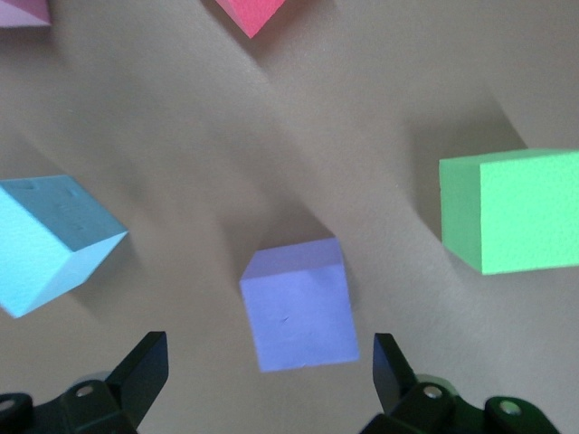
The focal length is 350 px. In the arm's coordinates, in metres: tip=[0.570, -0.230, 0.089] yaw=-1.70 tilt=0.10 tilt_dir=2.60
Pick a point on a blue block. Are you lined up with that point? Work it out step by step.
Blue block: at (57, 232)
Going straight down, the gripper lands at: (277, 315)
Error right in the image ≈ -0.128 m
Error up in the image ≈ 0.050 m
Image right, in the arm's axes = (cos(yaw), sin(yaw)) = (cos(-1.70), sin(-1.70)) = (-0.129, -0.992)
Image up, in the arm's axes = (-sin(yaw), cos(yaw)) = (0.992, -0.129)
Move = error right * image right + error up * image up = -0.128 * (-0.129, -0.992) + 0.050 * (0.992, -0.129) = (0.066, 0.121) m
New position = tip + move = (0.570, -0.230) + (0.066, 0.121) = (0.636, -0.109) m
Distance to move = sqrt(0.066^2 + 0.121^2) = 0.138 m
Lined up (within 0.02 m)? 0.138 >= 0.02, so no
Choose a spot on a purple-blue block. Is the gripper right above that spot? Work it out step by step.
Purple-blue block: at (294, 285)
Going straight down, the gripper lands at: (277, 315)
Error right in the image ≈ 0.010 m
Error up in the image ≈ 0.018 m
Image right, in the arm's axes = (cos(yaw), sin(yaw)) = (cos(-1.70), sin(-1.70)) = (-0.129, -0.992)
Image up, in the arm's axes = (-sin(yaw), cos(yaw)) = (0.992, -0.129)
Move = error right * image right + error up * image up = 0.010 * (-0.129, -0.992) + 0.018 * (0.992, -0.129) = (0.017, -0.012) m
New position = tip + move = (0.570, -0.230) + (0.017, -0.012) = (0.587, -0.242) m
Distance to move = sqrt(0.017^2 + (-0.012)^2) = 0.021 m
Lined up (within 0.02 m)? 0.021 >= 0.02, so no
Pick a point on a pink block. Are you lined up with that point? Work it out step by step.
Pink block: at (250, 14)
Going straight down, the gripper lands at: (277, 315)
Error right in the image ≈ -0.013 m
Error up in the image ≈ 0.169 m
Image right, in the arm's axes = (cos(yaw), sin(yaw)) = (cos(-1.70), sin(-1.70)) = (-0.129, -0.992)
Image up, in the arm's axes = (-sin(yaw), cos(yaw)) = (0.992, -0.129)
Move = error right * image right + error up * image up = -0.013 * (-0.129, -0.992) + 0.169 * (0.992, -0.129) = (0.169, -0.009) m
New position = tip + move = (0.570, -0.230) + (0.169, -0.009) = (0.739, -0.239) m
Distance to move = sqrt(0.169^2 + (-0.009)^2) = 0.169 m
Lined up (within 0.02 m)? 0.169 >= 0.02, so no
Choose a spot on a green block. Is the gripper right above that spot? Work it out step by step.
Green block: at (509, 203)
Going straight down, the gripper lands at: (277, 315)
Error right in the image ≈ 0.122 m
Error up in the image ≈ 0.065 m
Image right, in the arm's axes = (cos(yaw), sin(yaw)) = (cos(-1.70), sin(-1.70)) = (-0.129, -0.992)
Image up, in the arm's axes = (-sin(yaw), cos(yaw)) = (0.992, -0.129)
Move = error right * image right + error up * image up = 0.122 * (-0.129, -0.992) + 0.065 * (0.992, -0.129) = (0.049, -0.129) m
New position = tip + move = (0.570, -0.230) + (0.049, -0.129) = (0.619, -0.359) m
Distance to move = sqrt(0.049^2 + (-0.129)^2) = 0.138 m
Lined up (within 0.02 m)? 0.138 >= 0.02, so no
